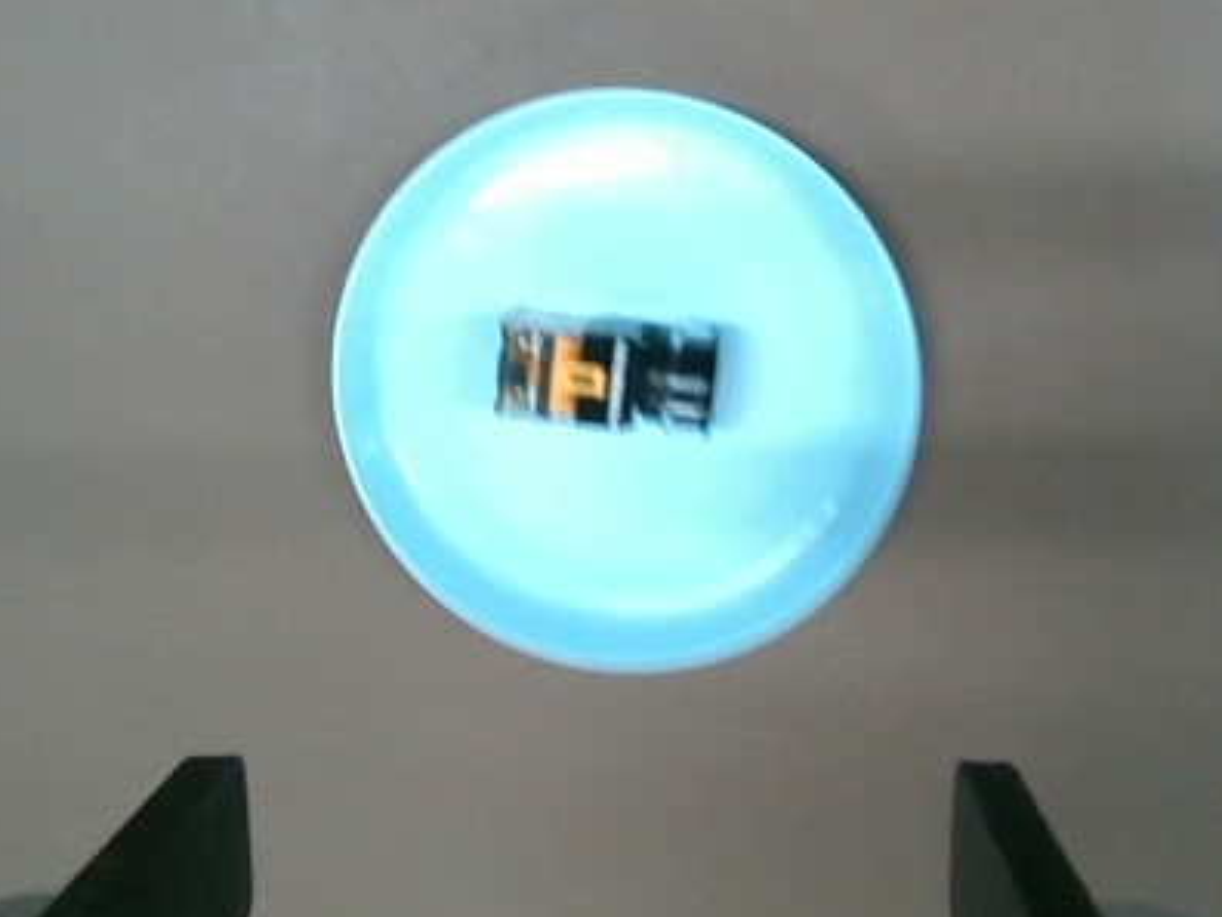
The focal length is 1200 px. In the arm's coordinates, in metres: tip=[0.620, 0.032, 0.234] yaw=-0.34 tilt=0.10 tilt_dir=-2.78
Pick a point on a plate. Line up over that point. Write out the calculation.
Plate: pixel (482, 517)
Where the gripper would land: (696, 459)
Offset right in the image: about -0.071 m
Offset up in the image: about -0.020 m
Image right, in the arm's axes = (cos(yaw), sin(yaw)) = (cos(-0.34), sin(-0.34)) = (0.943, -0.333)
Image up, in the arm's axes = (-sin(yaw), cos(yaw)) = (0.333, 0.943)
Move = offset right * image right + offset up * image up = -0.071 * (0.943, -0.333) + (-0.020) * (0.333, 0.943) = (-0.074, 0.005) m
Target = tip + move = (0.620, 0.032) + (-0.074, 0.005) = (0.546, 0.037) m
Length of the move = sqrt((-0.074)^2 + 0.005^2) = 0.074 m
Lined up to begin with (within 0.02 m)? 0.074 >= 0.02, so no
